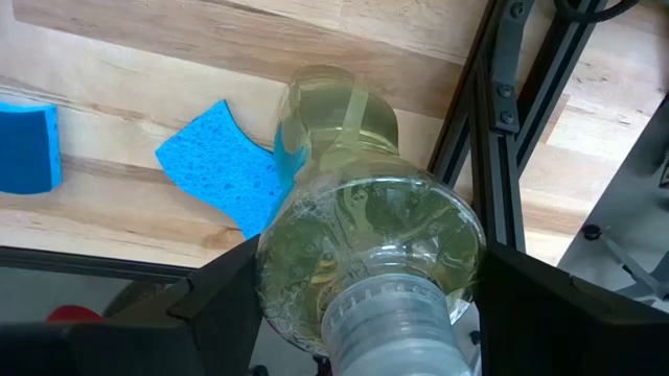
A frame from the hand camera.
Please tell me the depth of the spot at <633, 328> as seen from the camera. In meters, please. approx. 0.05 m
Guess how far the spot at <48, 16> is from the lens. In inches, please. approx. 8 in
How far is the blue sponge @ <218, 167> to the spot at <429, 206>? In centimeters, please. approx. 21 cm
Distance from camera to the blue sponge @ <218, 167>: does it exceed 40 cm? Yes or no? no
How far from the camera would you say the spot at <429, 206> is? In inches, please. approx. 3 in
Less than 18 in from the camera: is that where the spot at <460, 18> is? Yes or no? yes
